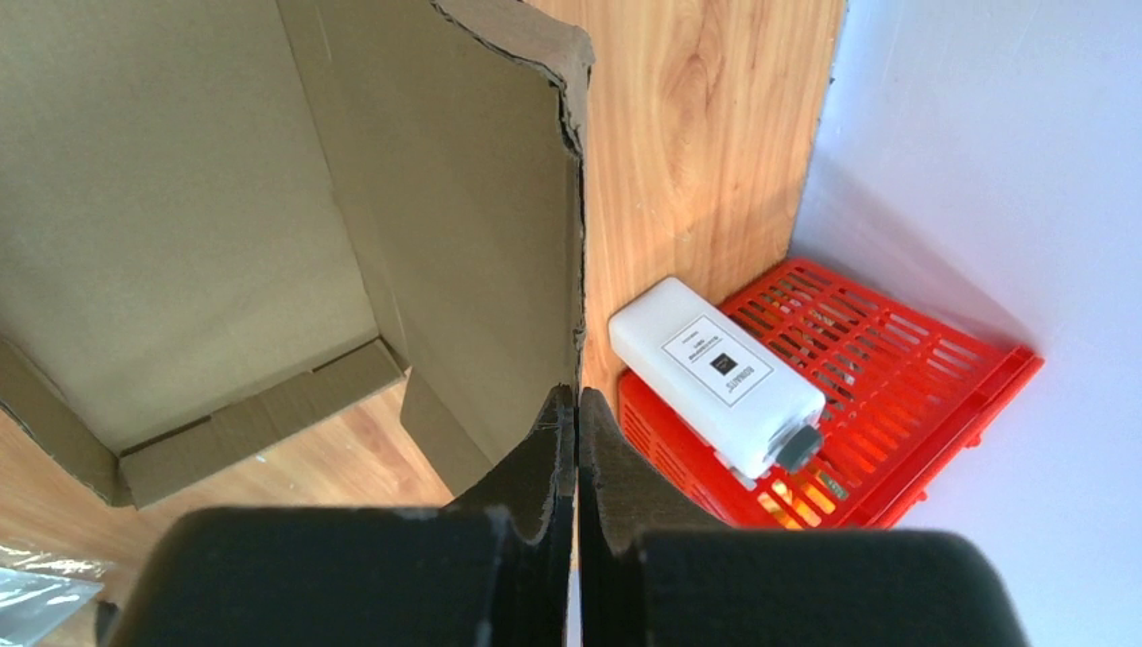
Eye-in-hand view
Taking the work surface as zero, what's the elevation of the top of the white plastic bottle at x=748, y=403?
6.7 in

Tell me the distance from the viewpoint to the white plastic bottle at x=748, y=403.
16.2 in

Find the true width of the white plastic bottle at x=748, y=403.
3.2 in

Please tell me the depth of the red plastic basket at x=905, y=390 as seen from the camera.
19.2 in

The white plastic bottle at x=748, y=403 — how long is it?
7.0 in

